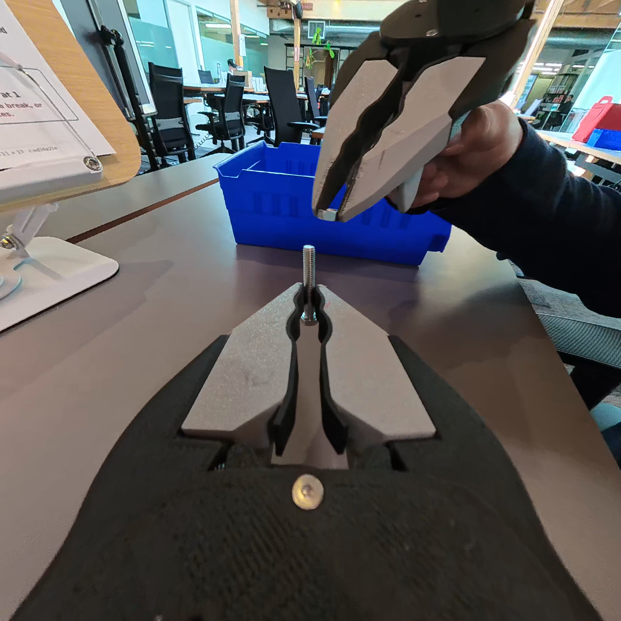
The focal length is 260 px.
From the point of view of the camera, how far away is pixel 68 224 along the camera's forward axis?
1.293 ft

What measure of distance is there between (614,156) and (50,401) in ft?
9.088

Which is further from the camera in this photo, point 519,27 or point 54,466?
point 54,466

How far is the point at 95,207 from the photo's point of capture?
1.469 feet

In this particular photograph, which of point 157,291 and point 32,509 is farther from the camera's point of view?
point 157,291

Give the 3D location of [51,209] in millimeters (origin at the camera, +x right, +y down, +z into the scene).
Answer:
(-242, -94, 244)

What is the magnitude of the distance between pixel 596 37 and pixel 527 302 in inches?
332.12

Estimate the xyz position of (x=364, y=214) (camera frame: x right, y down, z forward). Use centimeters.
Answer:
(6.6, -11.6, 31.7)

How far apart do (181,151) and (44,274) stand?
313.3 centimetres

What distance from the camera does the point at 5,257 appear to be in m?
0.304

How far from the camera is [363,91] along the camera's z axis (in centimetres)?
14.1

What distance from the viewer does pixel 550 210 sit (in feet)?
0.762

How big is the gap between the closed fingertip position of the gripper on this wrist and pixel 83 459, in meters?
0.174

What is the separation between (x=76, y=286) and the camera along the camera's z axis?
27.7 centimetres

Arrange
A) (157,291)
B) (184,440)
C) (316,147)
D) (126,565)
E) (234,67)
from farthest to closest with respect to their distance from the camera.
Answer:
1. (234,67)
2. (316,147)
3. (157,291)
4. (184,440)
5. (126,565)

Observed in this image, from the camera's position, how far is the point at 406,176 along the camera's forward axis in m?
0.127

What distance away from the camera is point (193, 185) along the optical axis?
22.54 inches

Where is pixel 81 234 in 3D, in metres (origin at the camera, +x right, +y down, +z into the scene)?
(-0.328, -0.109, 0.373)

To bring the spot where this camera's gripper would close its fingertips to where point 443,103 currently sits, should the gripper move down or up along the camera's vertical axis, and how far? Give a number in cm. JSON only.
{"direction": "up", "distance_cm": 8.0}

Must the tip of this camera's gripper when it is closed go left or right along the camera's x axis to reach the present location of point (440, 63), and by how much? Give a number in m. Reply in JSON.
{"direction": "right", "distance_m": 0.065}

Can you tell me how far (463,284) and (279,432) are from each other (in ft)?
1.114

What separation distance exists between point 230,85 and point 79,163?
3707 mm

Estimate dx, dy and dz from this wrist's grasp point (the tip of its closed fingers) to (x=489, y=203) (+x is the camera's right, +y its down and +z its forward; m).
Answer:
(0.161, -0.081, 0.082)

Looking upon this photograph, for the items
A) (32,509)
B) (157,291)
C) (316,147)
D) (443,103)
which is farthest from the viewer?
(316,147)

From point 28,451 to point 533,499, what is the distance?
12.15 inches

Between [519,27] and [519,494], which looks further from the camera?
[519,27]

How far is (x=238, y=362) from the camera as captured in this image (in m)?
0.083
